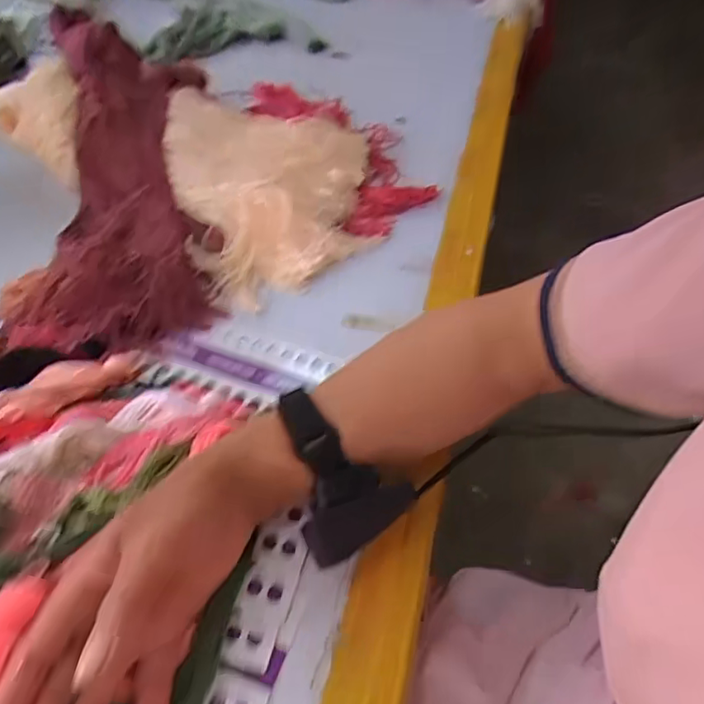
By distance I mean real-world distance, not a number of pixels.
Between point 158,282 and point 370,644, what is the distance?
0.319m

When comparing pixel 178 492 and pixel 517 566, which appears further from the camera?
pixel 517 566

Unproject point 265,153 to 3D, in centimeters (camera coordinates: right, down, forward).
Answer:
(-9.0, -20.6, 58.5)

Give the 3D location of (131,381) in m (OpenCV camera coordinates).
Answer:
(-0.171, 0.023, 0.444)

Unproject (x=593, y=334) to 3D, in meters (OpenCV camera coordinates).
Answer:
(0.125, -0.009, 0.295)

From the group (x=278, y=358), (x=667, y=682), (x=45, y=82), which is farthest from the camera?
(x=45, y=82)

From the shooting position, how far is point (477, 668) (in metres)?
0.391

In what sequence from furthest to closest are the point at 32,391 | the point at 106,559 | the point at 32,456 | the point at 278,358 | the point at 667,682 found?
the point at 278,358
the point at 32,391
the point at 32,456
the point at 106,559
the point at 667,682

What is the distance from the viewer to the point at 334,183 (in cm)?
59.4

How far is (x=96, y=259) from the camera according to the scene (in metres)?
0.462

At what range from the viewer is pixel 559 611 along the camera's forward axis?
43.5cm

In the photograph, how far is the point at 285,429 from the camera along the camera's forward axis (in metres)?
0.350

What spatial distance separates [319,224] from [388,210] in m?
0.083

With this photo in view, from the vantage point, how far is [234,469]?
0.331m

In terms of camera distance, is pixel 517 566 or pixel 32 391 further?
pixel 517 566

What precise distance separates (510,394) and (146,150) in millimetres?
433

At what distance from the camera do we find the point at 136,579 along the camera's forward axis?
290 millimetres

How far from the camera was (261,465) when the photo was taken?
337 millimetres

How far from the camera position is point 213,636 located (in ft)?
1.114

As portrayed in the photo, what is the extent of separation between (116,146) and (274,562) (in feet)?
1.430

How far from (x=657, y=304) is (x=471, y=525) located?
87.6 centimetres

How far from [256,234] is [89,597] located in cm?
34.0

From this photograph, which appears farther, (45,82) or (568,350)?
(45,82)
